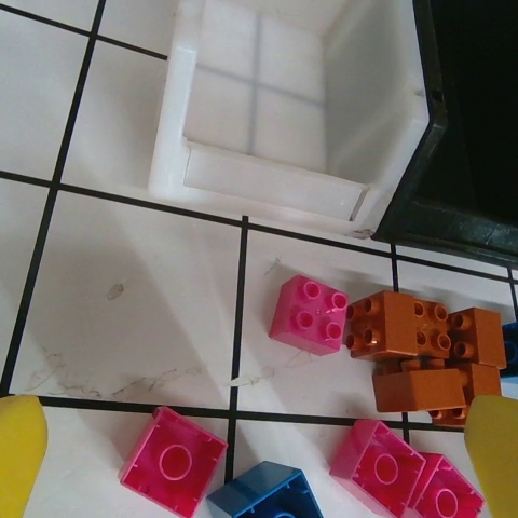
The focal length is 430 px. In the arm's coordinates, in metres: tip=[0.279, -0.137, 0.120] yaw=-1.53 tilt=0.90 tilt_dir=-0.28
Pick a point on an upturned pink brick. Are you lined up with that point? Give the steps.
Upturned pink brick: at (173, 462)
Spot straight below the gripper: (169, 422)
Offset right in the image ~ 0.003 m
Offset up in the image ~ -0.015 m
Image right, in the arm's axes = (cos(yaw), sin(yaw)) = (cos(-1.53), sin(-1.53)) = (0.041, -0.999)
Image up, in the arm's axes = (-sin(yaw), cos(yaw)) = (0.999, 0.041)
Move = offset right * image right + offset up * image up = 0.003 * (0.041, -0.999) + (-0.015) * (0.999, 0.041) = (-0.015, -0.004) m
Target = tip + move = (0.279, -0.137) + (-0.015, -0.004) = (0.264, -0.141) m
Distance to move = sqrt((-0.015)**2 + (-0.004)**2) = 0.016 m
Lined up (within 0.02 m)? 0.016 < 0.02, so yes
